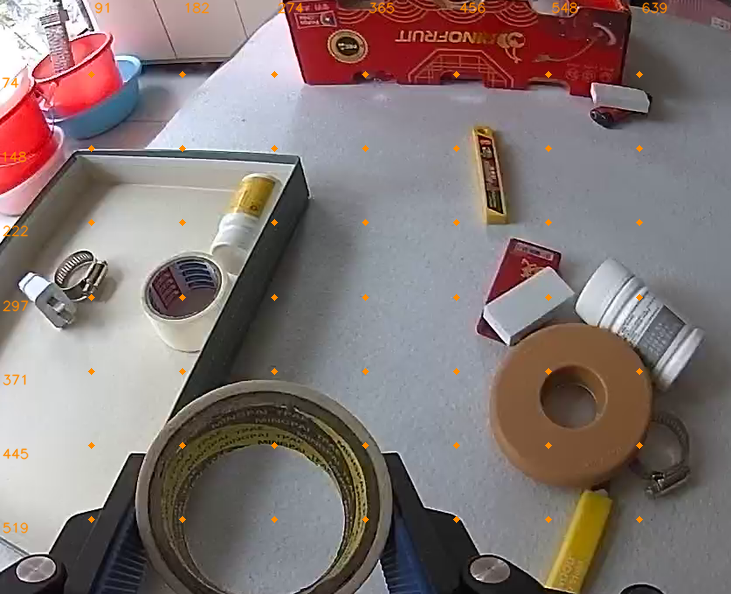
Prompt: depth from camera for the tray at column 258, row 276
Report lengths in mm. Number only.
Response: 312

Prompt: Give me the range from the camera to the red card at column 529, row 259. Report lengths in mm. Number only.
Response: 310

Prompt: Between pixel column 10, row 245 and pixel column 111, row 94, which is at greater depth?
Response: pixel column 111, row 94

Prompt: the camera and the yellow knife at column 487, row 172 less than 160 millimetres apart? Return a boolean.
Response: False

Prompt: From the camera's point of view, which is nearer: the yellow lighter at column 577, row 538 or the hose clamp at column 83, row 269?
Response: yellow lighter

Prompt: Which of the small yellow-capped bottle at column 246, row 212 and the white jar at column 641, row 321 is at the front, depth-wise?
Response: white jar

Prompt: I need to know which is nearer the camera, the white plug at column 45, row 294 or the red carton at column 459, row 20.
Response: white plug

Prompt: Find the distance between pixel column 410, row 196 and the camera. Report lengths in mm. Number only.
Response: 366

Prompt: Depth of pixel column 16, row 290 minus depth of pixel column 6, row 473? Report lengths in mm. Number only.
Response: 90

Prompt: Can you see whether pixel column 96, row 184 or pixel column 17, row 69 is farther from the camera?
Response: pixel column 17, row 69

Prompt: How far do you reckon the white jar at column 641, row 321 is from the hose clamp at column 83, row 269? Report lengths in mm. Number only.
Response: 349

